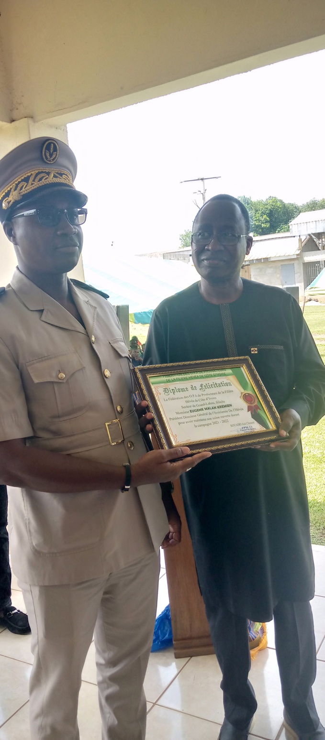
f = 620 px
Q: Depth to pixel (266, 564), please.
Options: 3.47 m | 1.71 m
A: 1.71 m
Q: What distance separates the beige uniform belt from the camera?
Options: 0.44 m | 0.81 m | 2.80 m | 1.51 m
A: 1.51 m
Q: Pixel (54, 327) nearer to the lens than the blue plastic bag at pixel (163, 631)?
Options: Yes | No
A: Yes
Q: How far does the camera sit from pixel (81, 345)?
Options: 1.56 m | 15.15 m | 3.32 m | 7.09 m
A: 1.56 m
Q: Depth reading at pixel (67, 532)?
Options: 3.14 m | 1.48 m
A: 1.48 m
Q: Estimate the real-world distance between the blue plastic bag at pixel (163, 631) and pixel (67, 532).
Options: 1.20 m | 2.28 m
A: 1.20 m
